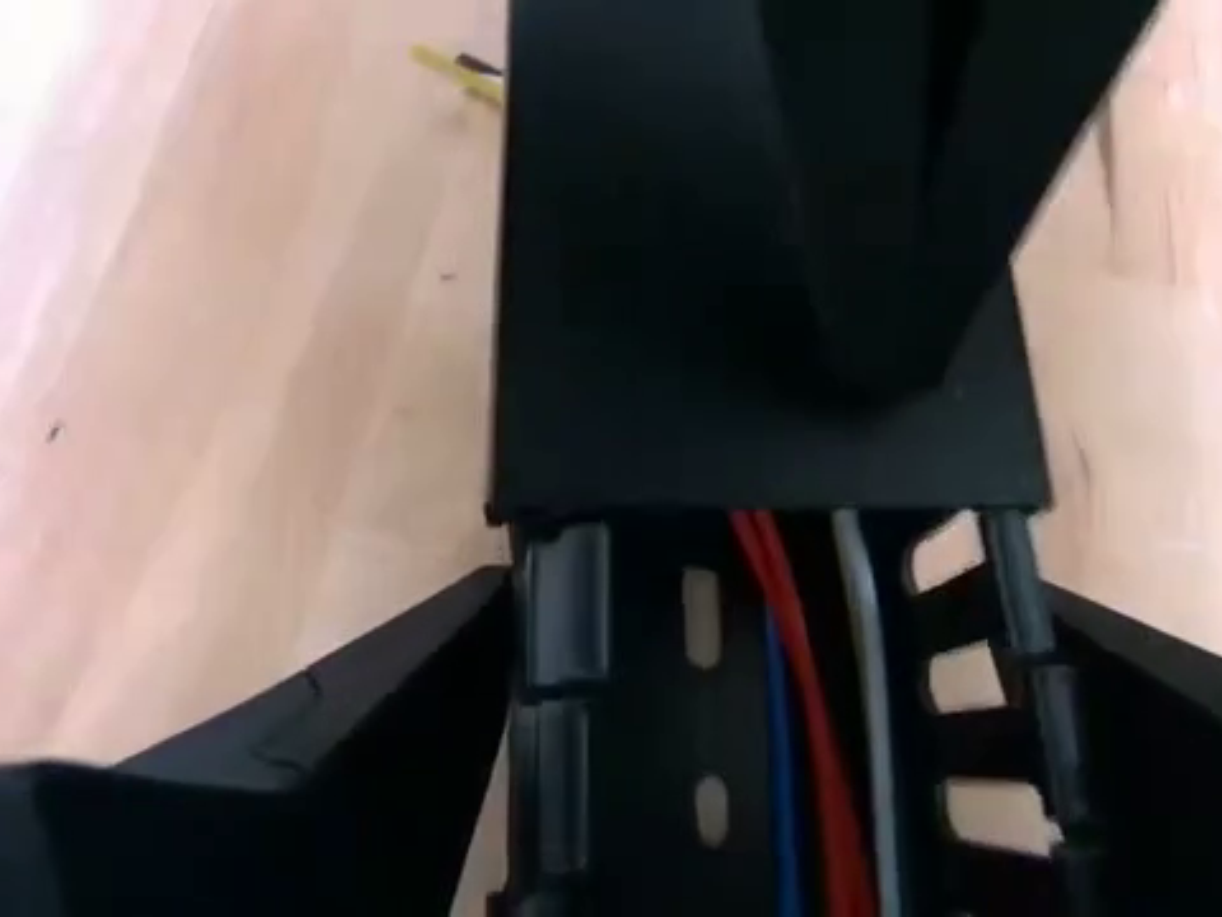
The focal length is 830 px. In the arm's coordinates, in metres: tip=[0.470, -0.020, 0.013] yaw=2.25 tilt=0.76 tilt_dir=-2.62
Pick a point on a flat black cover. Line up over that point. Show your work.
Flat black cover: at (734, 434)
Where the gripper would land: (765, 611)
Gap right in the picture ≈ -0.010 m
Gap up in the picture ≈ 0.010 m
Picture right, in the arm's axes = (cos(yaw), sin(yaw)) = (cos(2.25), sin(2.25)) = (-0.628, 0.778)
Picture up, in the arm's axes = (-sin(yaw), cos(yaw)) = (-0.778, -0.628)
Move = gap right * picture right + gap up * picture up = -0.010 * (-0.628, 0.778) + 0.010 * (-0.778, -0.628) = (-0.002, -0.014) m
Target = tip + move = (0.470, -0.020) + (-0.002, -0.014) = (0.468, -0.034) m
Distance to move = sqrt((-0.002)^2 + (-0.014)^2) = 0.014 m
Lined up already (within 0.02 m)? 0.014 < 0.02, so yes
